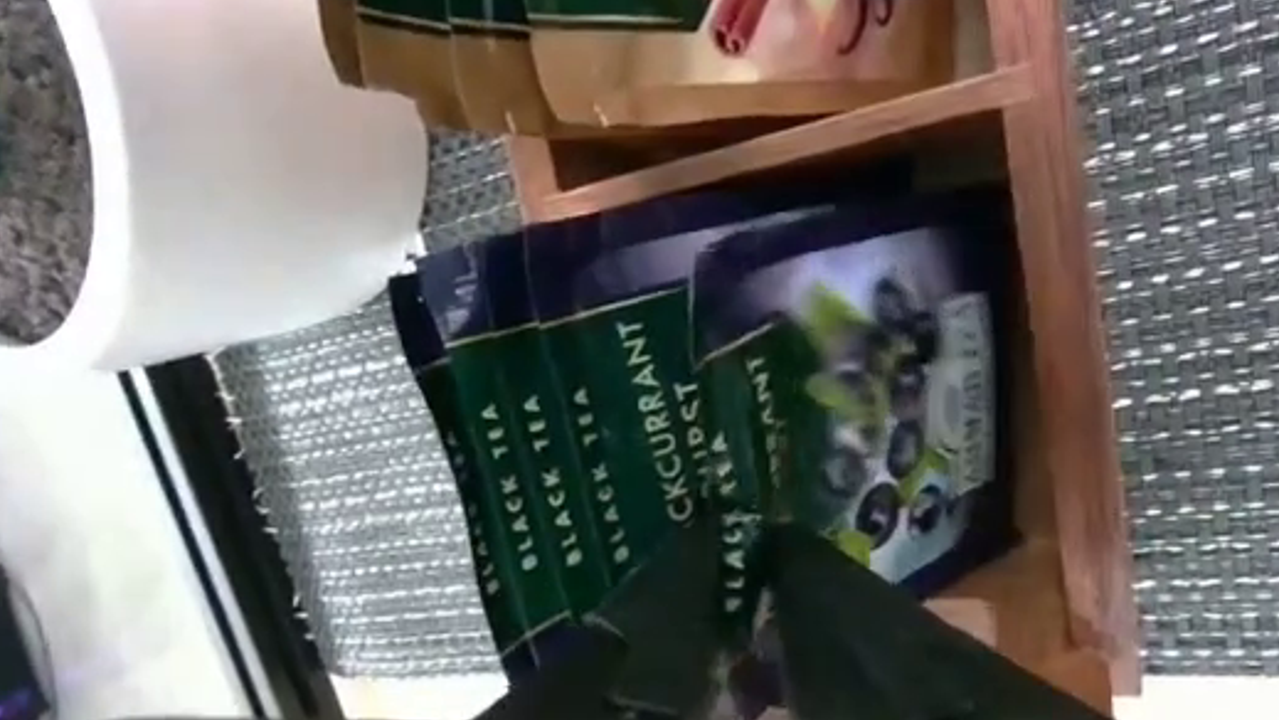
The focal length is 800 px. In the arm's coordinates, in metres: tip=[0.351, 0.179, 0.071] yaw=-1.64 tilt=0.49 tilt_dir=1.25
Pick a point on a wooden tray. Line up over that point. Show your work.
Wooden tray: pixel (1065, 346)
Going straight down, the gripper lands at: (872, 461)
Gap right in the picture: about 0.035 m
Gap up in the picture: about 0.030 m
Picture right, in the arm's axes = (cos(yaw), sin(yaw)) = (cos(-1.64), sin(-1.64)) = (-0.069, -0.998)
Picture up, in the arm's axes = (-sin(yaw), cos(yaw)) = (0.998, -0.069)
Move = gap right * picture right + gap up * picture up = 0.035 * (-0.069, -0.998) + 0.030 * (0.998, -0.069) = (0.028, -0.037) m
New position = tip + move = (0.351, 0.179) + (0.028, -0.037) = (0.379, 0.142) m
Distance to move = sqrt(0.028^2 + (-0.037)^2) = 0.046 m
Lined up before the move (within 0.02 m)? 0.046 >= 0.02, so no
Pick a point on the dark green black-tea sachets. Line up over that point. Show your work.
Dark green black-tea sachets: pixel (632, 432)
Going straight down, the gripper lands at: (872, 461)
Gap right in the picture: about -0.012 m
Gap up in the picture: about 0.020 m
Picture right, in the arm's axes = (cos(yaw), sin(yaw)) = (cos(-1.64), sin(-1.64)) = (-0.069, -0.998)
Picture up, in the arm's axes = (-sin(yaw), cos(yaw)) = (0.998, -0.069)
Move = gap right * picture right + gap up * picture up = -0.012 * (-0.069, -0.998) + 0.020 * (0.998, -0.069) = (0.021, 0.011) m
New position = tip + move = (0.351, 0.179) + (0.021, 0.011) = (0.372, 0.190) m
Distance to move = sqrt(0.021^2 + 0.011^2) = 0.024 m
Lined up before the move (within 0.02 m)? 0.024 >= 0.02, so no
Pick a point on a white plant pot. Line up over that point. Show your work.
White plant pot: pixel (210, 176)
Going straight down, the gripper lands at: (872, 461)
Gap right in the picture: about -0.102 m
Gap up in the picture: about 0.054 m
Picture right, in the arm's axes = (cos(yaw), sin(yaw)) = (cos(-1.64), sin(-1.64)) = (-0.069, -0.998)
Picture up, in the arm's axes = (-sin(yaw), cos(yaw)) = (0.998, -0.069)
Move = gap right * picture right + gap up * picture up = -0.102 * (-0.069, -0.998) + 0.054 * (0.998, -0.069) = (0.061, 0.098) m
New position = tip + move = (0.351, 0.179) + (0.061, 0.098) = (0.412, 0.277) m
Distance to move = sqrt(0.061^2 + 0.098^2) = 0.115 m
Lined up before the move (within 0.02 m)? 0.115 >= 0.02, so no
